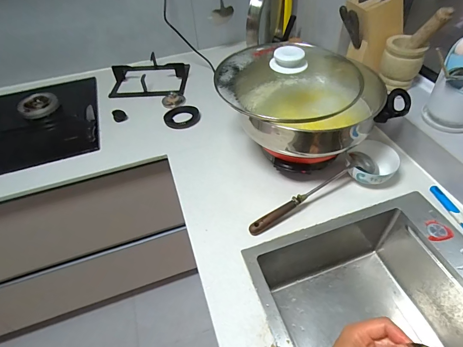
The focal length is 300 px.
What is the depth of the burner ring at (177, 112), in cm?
97.7
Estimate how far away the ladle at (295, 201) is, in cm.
68.9
